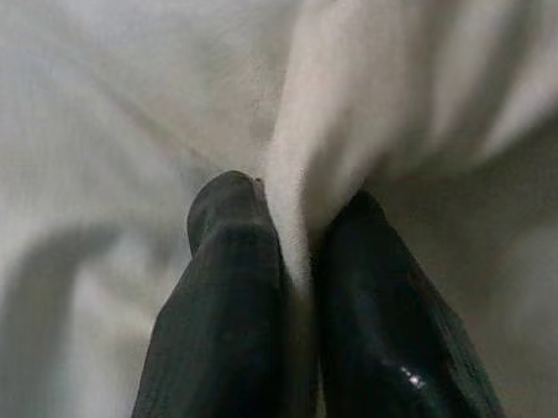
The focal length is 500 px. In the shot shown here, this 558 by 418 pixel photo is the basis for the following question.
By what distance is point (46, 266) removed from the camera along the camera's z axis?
8.8 centimetres

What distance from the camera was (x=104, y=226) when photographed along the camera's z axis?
3.63 inches

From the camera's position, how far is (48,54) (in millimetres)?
93

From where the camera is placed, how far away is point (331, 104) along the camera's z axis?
0.073m

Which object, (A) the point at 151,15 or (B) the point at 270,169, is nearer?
(B) the point at 270,169

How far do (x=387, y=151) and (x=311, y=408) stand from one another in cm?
3.9

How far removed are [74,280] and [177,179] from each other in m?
0.026

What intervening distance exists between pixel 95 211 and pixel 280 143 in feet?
0.131

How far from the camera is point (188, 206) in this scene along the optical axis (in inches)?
3.76

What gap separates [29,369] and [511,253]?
94 millimetres

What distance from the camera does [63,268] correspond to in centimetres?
8.9

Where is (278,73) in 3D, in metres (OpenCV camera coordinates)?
(0.000, -0.025, 0.092)

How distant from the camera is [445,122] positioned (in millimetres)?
83

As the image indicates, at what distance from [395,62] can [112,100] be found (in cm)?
5.4

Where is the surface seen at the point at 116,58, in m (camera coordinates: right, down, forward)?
(-0.032, -0.030, 0.095)

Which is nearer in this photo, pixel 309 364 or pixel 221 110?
pixel 309 364

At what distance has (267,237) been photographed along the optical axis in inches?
2.68

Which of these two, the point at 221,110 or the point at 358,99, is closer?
the point at 358,99

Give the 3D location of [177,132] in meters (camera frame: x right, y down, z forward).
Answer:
(-0.020, -0.015, 0.097)

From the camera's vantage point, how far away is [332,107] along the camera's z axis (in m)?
0.073

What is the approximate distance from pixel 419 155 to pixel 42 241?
0.220 feet
